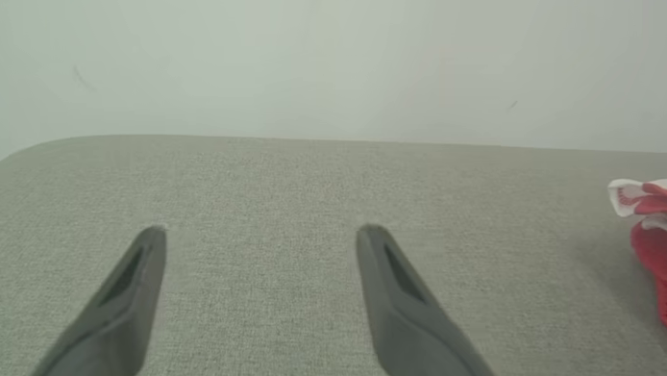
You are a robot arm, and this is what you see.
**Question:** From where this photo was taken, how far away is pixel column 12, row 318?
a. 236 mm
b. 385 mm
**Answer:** a.

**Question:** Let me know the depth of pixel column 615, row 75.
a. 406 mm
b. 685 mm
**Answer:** b.

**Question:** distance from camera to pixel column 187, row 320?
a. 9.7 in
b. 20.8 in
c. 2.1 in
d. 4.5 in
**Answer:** a.

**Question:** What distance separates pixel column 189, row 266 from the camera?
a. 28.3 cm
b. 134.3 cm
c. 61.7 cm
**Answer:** a.

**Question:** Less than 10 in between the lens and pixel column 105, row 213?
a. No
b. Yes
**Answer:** a.

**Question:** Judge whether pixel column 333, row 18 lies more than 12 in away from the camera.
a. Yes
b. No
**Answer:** a.

